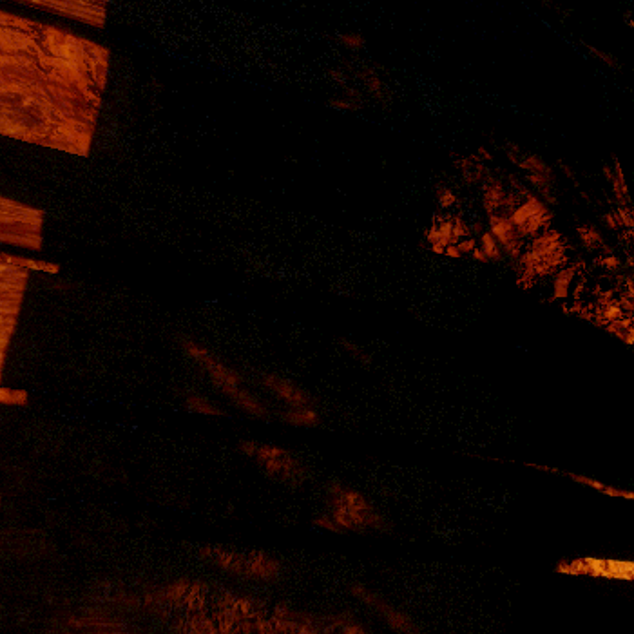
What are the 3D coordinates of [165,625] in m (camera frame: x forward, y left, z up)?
(0.95, 0.26, -0.52)

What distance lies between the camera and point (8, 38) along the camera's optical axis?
149 cm

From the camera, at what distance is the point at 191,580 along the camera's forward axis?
1002 millimetres

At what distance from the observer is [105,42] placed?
1649 mm

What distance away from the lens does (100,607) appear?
36.2 inches

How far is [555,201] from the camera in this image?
227 centimetres

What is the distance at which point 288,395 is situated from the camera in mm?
1251

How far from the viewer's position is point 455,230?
2181mm

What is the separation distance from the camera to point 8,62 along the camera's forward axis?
148 cm

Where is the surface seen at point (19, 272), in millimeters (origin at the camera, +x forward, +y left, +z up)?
(1094, 604, 89)

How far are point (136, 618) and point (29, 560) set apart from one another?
20 centimetres

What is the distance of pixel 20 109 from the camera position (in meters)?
1.47

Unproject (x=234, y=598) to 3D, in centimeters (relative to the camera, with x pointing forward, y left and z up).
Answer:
(102, 15, -50)
